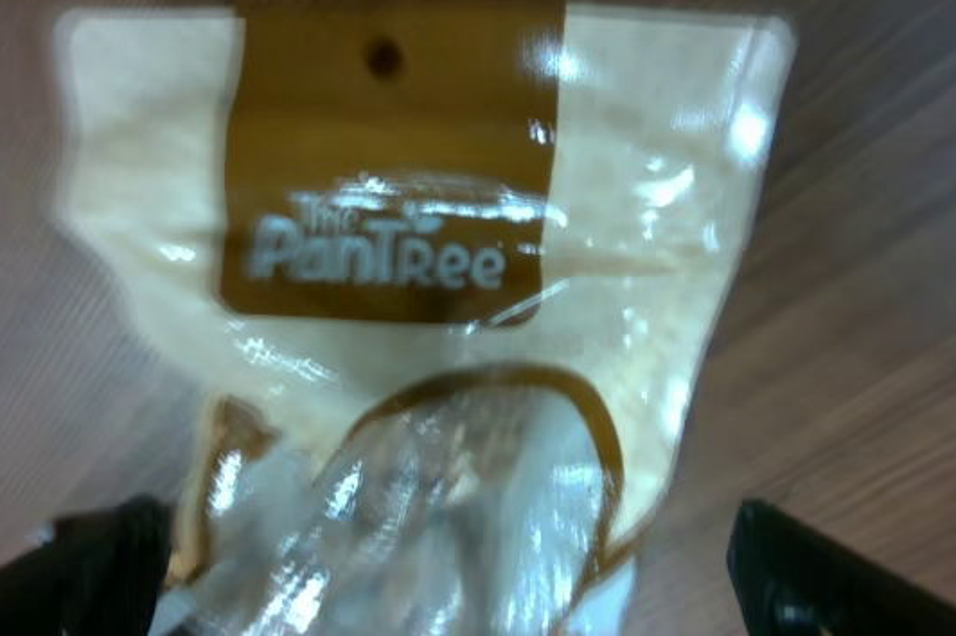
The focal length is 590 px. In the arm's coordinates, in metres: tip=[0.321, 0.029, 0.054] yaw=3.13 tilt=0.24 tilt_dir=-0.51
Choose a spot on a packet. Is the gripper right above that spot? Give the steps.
Packet: at (408, 196)
Spot straight below the gripper: (496, 386)
Offset right in the image: about -0.021 m
Offset up in the image: about 0.046 m
Image right, in the arm's axes = (cos(yaw), sin(yaw)) = (cos(3.13), sin(3.13)) = (-1.000, 0.012)
Image up, in the arm's axes = (-sin(yaw), cos(yaw)) = (-0.012, -1.000)
Move = offset right * image right + offset up * image up = -0.021 * (-1.000, 0.012) + 0.046 * (-0.012, -1.000) = (0.020, -0.046) m
New position = tip + move = (0.321, 0.029) + (0.020, -0.046) = (0.341, -0.017) m
Length of the move = sqrt(0.020^2 + (-0.046)^2) = 0.050 m
Lined up (within 0.02 m)? 0.050 >= 0.02, so no
